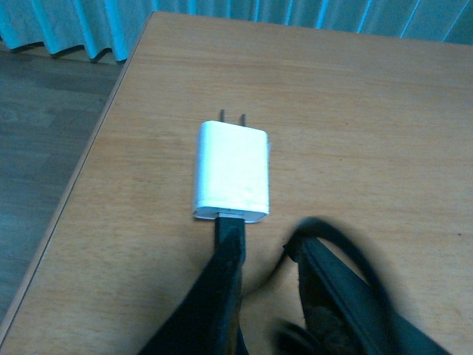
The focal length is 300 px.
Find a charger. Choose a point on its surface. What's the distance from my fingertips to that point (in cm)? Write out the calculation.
Where the fingertips would meet: pixel (262, 243), depth: about 10.2 cm
Charger: pixel (230, 173), depth: about 15.7 cm
Forward = object depth - fingertip depth = 15.7 - 10.2 = 5.5 cm
Right of the fingertips: about -1.2 cm
Down from the fingertips: about -2.6 cm
Total distance = sqrt(forward^2 + right^2 + down^2) = sqrt(5.5^2 + (-1.2)^2 + (-2.6)^2) = 6.2 cm
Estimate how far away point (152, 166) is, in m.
0.188
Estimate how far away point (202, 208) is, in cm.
14.9
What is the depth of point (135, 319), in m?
0.126
